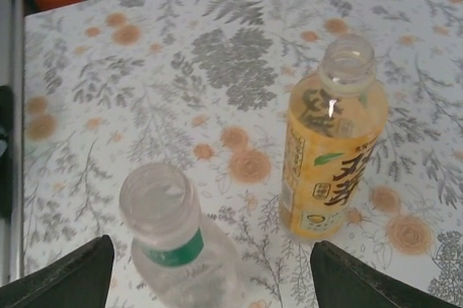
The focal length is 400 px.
In this photo, which edge of the tall yellow-orange bottle near x=331, y=148 faces toward the slim colourless bottle near x=173, y=244: right or left? Left
Suppose the image is cut in two down the middle and only the left piece is saved. Is the tall yellow-orange bottle near x=331, y=148 in the saved piece? No
